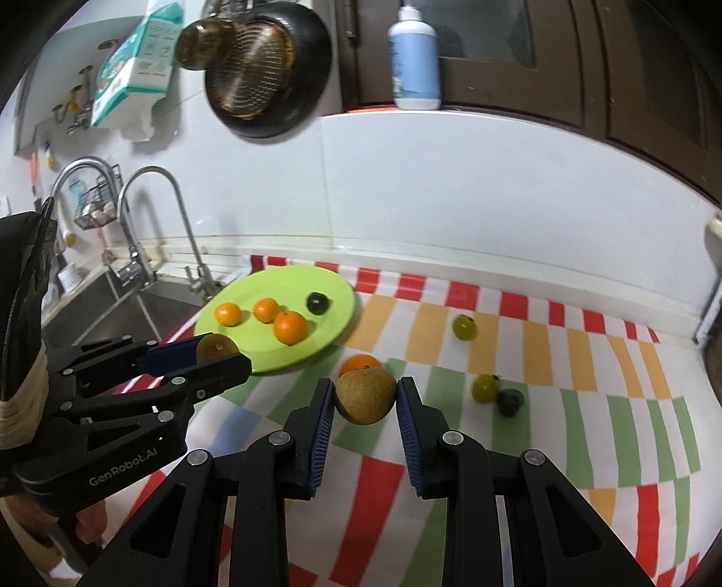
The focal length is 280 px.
The depth of the spot at pixel [324, 547] is 0.14 meters.
Measured from the camera, the spot at pixel [567, 263] is 0.31 meters away.
Relative to the camera, the spot at pixel [213, 197] sits at a depth of 0.44 meters.
Between the spot at pixel [491, 198] and the spot at pixel [311, 453], the more distant from the lens is the spot at pixel [491, 198].
Between the spot at pixel [552, 261] and the spot at pixel [400, 547], the one lying at greater depth is the spot at pixel [552, 261].
